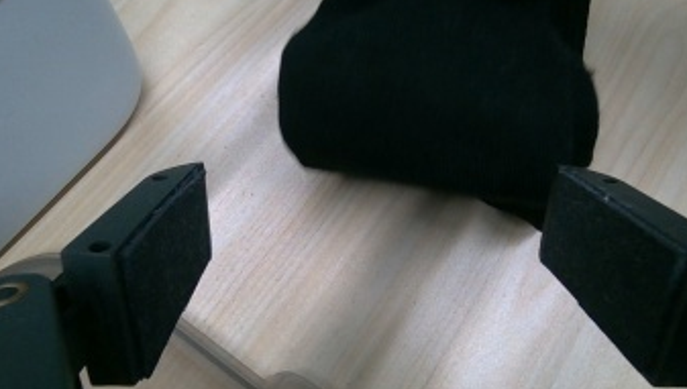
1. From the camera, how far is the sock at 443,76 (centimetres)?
12.5 centimetres
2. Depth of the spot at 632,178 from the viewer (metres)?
0.176 metres
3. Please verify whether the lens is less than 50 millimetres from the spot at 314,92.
no
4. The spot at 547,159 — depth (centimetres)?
12.0 centimetres
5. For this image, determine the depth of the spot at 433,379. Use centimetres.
14.7 centimetres
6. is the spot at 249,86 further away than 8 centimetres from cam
yes
